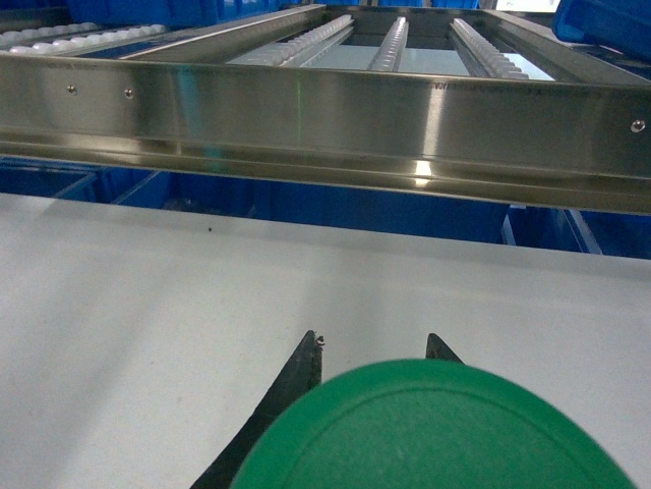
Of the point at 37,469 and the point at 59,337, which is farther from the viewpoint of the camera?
the point at 59,337

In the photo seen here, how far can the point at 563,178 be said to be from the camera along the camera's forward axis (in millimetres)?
338

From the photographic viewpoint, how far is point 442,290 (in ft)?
1.245

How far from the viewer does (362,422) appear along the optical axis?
64 millimetres

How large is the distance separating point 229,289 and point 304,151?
0.145m

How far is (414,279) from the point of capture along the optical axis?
0.389 m

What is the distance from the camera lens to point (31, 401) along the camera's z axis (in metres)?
0.305

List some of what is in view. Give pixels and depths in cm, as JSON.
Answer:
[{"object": "green button", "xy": [437, 433], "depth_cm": 6.2}]

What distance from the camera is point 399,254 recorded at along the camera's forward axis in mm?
414

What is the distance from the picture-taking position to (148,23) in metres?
0.787

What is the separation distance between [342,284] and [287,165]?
0.396 ft

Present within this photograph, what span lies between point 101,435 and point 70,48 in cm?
51.2

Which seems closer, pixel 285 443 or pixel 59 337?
pixel 285 443

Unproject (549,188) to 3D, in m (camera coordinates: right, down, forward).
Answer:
(0.185, -0.055, 0.345)

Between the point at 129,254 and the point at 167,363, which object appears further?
the point at 129,254

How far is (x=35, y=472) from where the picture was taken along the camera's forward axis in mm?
269

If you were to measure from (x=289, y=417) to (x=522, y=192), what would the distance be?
0.339 metres

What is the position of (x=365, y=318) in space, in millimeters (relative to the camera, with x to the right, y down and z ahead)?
(30, 56, 357)
